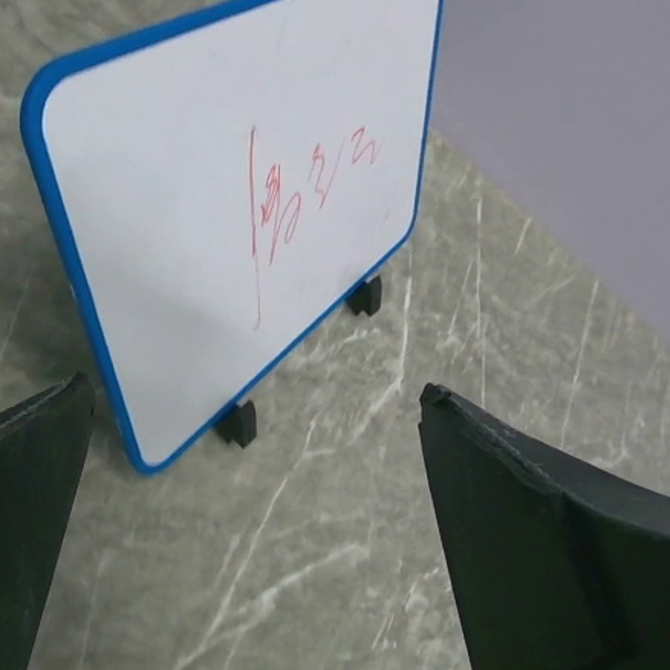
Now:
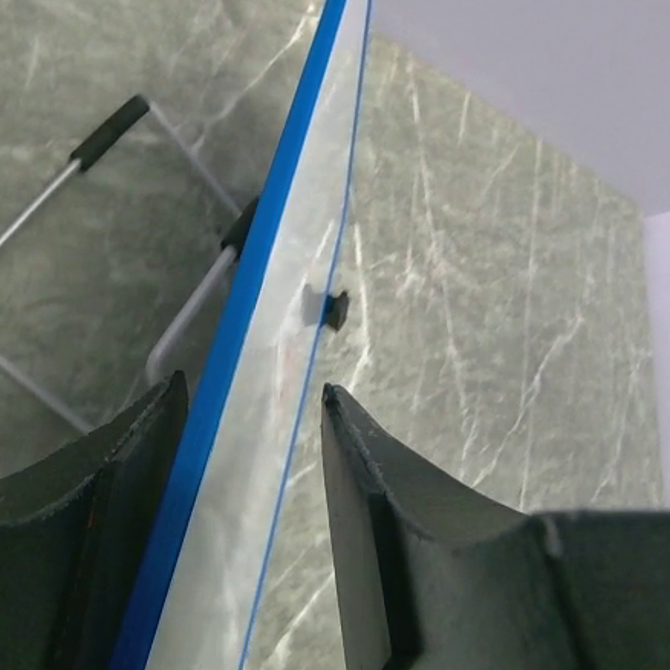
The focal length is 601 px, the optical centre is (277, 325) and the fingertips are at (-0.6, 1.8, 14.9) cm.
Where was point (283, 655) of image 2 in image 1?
[267, 606]
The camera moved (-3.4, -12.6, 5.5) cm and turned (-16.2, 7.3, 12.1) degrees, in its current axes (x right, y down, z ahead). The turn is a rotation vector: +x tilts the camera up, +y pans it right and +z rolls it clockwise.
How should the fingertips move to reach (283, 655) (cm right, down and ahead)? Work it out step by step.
In image 1: (267, 606)
Lens distortion: small
With the camera's turn undone = (267, 606) rotated by (16.2, -7.3, -12.1) degrees = (232, 424)
Parallax in y = 424 − 655 = -231 px
Pixels from centre = 424 − 325 = 99 px
Depth = (focal length × move down − pixels from centre × move ahead) / parallax = (601 × (-12.6) − 99 × 5.5) / (-231) = (-7572.6 − 544.5) / (-231) = -8117.1 / (-231) = 35.1 cm
Right of the camera ≈ 0.4 cm
Down from the camera ≈ 19.5 cm
From the fingertips = (right, down, depth) − fingertips = (0.4, 19.5, 35.1) − (-0.6, 1.8, 14.9) = (1.0, 17.7, 20.2) cm
Between the fingers? no
